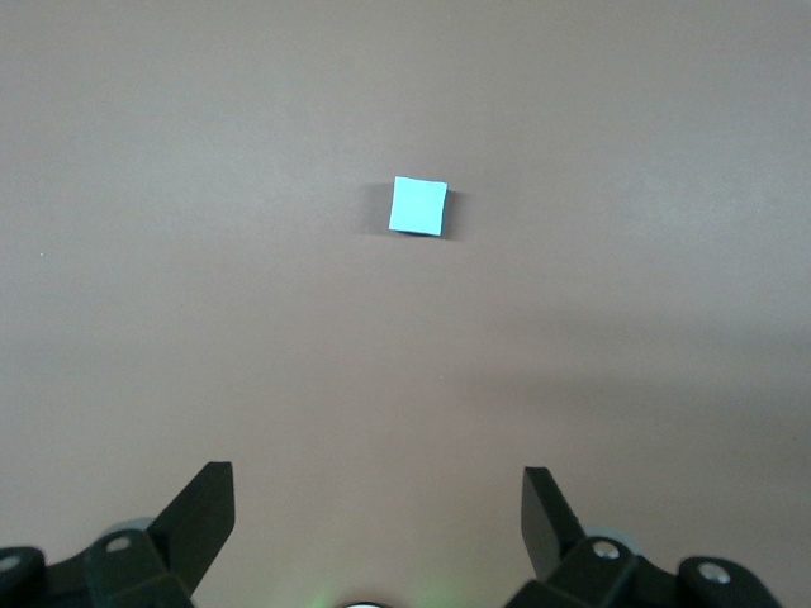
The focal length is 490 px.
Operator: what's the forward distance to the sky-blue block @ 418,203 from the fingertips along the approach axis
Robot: approx. 40.2 centimeters
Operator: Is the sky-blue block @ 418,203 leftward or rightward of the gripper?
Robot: right
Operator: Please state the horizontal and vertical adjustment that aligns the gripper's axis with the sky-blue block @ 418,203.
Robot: right 2.0 centimeters, up 14.7 centimeters
